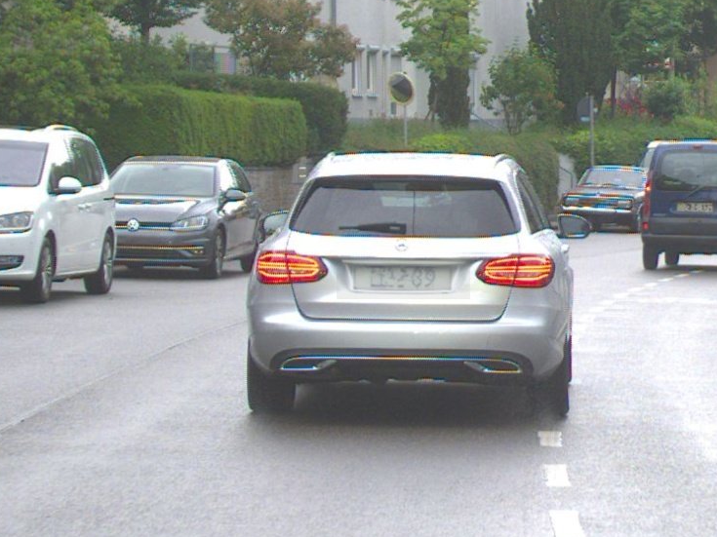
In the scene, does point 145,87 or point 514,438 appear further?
point 145,87

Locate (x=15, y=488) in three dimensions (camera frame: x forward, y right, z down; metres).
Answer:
(13.89, -1.41, 0.90)

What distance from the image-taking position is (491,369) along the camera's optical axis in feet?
56.3

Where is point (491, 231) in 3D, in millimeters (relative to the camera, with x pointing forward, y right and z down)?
(17239, 686, -189)

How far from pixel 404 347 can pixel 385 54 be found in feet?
191

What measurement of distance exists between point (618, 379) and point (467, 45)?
172 ft

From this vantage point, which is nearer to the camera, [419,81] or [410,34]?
[419,81]

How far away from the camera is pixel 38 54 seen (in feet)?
168

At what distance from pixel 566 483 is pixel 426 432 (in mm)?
2404

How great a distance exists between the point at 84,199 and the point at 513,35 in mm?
41958

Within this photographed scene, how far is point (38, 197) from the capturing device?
31064 millimetres

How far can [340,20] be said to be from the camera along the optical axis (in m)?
64.9

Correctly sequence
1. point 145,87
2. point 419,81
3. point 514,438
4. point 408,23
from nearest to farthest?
point 514,438 < point 145,87 < point 419,81 < point 408,23

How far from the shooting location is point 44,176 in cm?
3154

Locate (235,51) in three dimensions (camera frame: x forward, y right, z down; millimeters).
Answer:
(67701, -2495, -4372)

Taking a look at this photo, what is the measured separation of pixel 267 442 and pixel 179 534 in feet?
12.7

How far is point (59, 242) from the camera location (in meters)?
31.1

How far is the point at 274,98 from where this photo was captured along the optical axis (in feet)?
190

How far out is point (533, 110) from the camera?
255ft

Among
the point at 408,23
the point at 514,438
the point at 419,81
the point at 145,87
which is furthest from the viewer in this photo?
the point at 408,23

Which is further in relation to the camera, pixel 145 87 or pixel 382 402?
pixel 145 87

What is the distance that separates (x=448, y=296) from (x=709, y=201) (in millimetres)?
29686

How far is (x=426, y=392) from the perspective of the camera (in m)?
17.2
